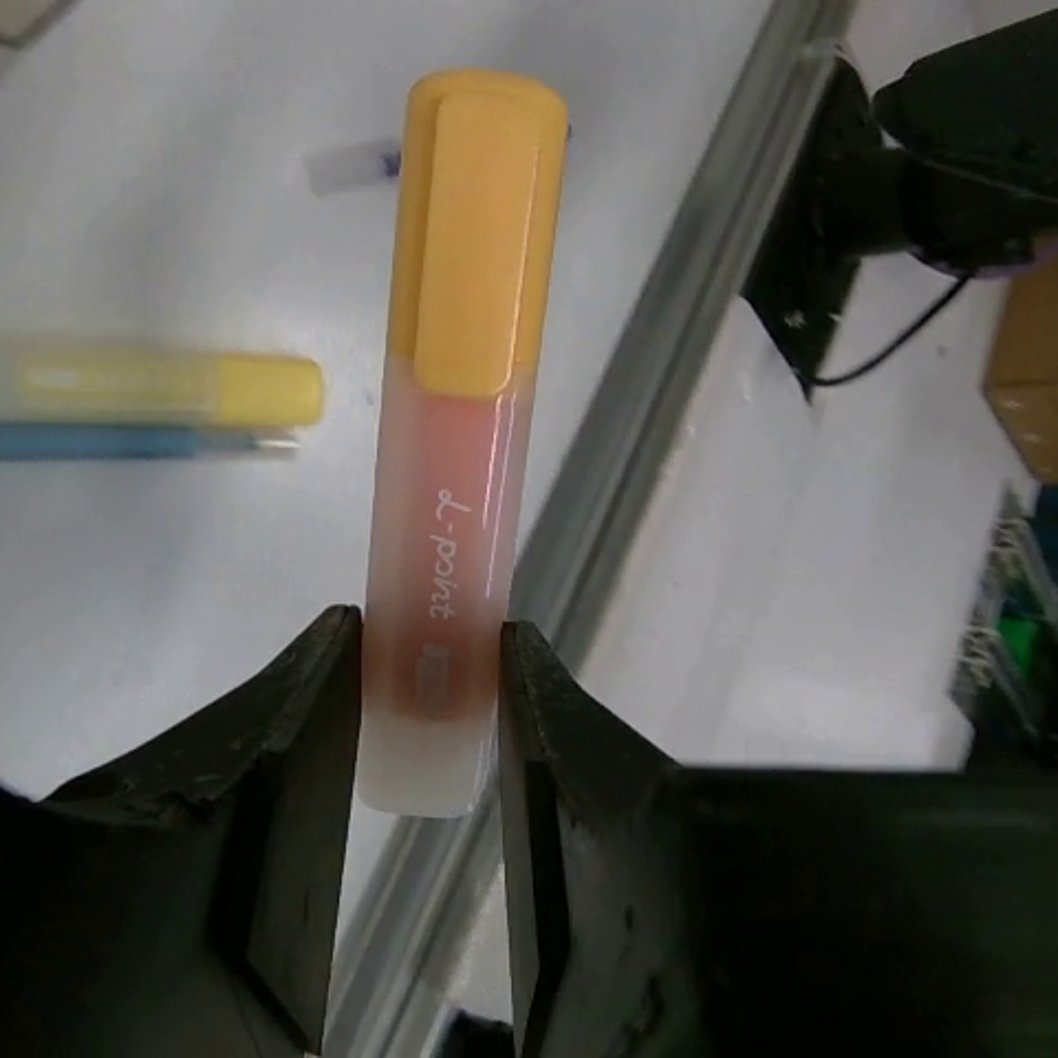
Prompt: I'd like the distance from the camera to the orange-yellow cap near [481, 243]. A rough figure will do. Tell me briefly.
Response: About 125 mm from the camera.

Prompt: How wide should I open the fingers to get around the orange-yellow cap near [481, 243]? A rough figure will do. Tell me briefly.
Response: Probably around 23 mm.

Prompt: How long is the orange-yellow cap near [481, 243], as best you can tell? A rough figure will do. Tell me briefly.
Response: Maybe 46 mm.

